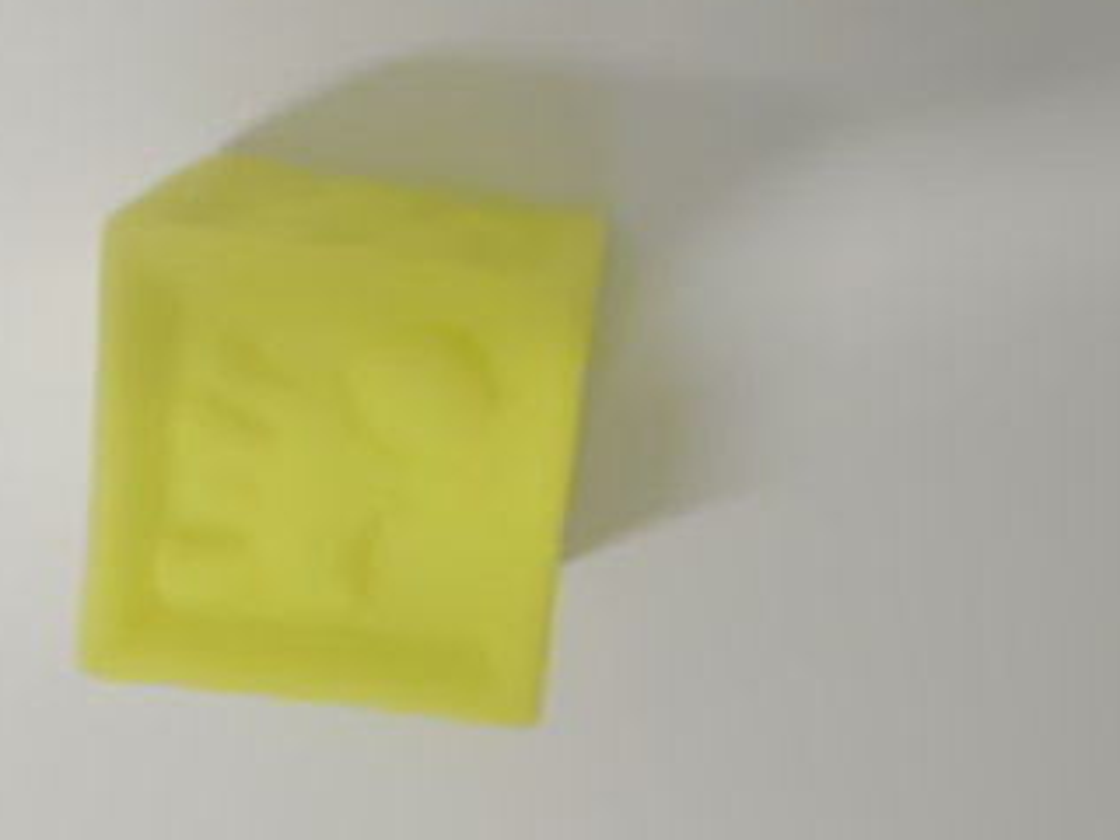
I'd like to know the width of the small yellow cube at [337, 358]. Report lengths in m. 0.056 m.
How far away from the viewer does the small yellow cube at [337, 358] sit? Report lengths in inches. 8.0 in.
